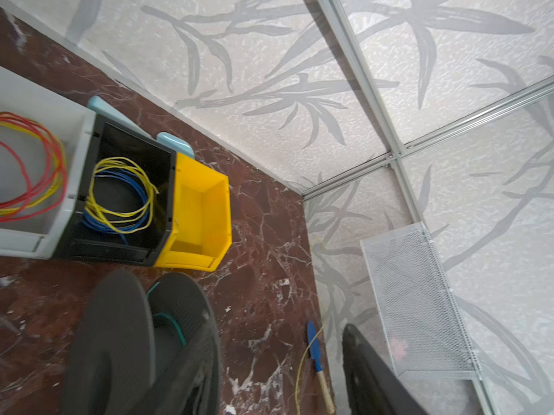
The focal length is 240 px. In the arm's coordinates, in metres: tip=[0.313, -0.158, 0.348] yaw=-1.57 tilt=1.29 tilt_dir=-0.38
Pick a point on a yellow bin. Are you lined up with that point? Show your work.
Yellow bin: pixel (200, 240)
Spot straight below the gripper: (31, 373)
Offset right in the image ≈ 0.169 m
Offset up in the image ≈ 0.222 m
Image right, in the arm's axes = (cos(yaw), sin(yaw)) = (cos(-1.57), sin(-1.57)) = (0.001, -1.000)
Image up, in the arm's axes = (-sin(yaw), cos(yaw)) = (1.000, 0.001)
Move = offset right × image right + offset up × image up = 0.169 × (0.001, -1.000) + 0.222 × (1.000, 0.001) = (0.222, -0.169) m
Goal = tip + move = (0.313, -0.158) + (0.222, -0.169) = (0.535, -0.327) m
Length of the move = √(0.222² + (-0.169)²) = 0.279 m
Lined up (within 0.02 m)? 0.279 ≥ 0.02, so no
